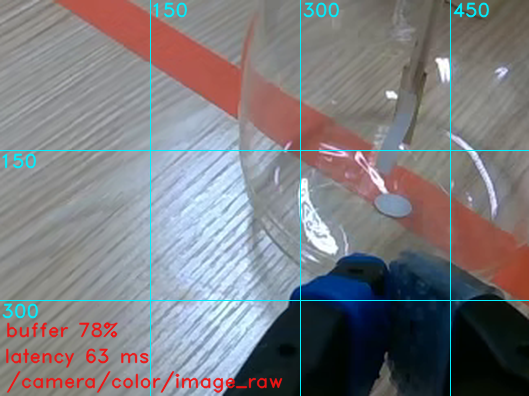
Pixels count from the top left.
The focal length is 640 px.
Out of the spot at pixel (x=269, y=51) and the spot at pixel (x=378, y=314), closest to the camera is the spot at pixel (x=378, y=314).
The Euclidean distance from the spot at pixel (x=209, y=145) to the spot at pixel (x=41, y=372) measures 9.1 cm.
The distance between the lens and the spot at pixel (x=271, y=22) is 15.6 cm.
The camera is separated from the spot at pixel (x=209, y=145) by 22.5 cm.
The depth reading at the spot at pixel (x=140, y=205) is 21.1 cm.
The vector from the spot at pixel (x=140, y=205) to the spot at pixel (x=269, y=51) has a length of 7.6 cm.
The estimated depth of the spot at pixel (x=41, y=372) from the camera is 17.8 cm.
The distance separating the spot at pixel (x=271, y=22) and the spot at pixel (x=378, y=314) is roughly 7.7 cm.
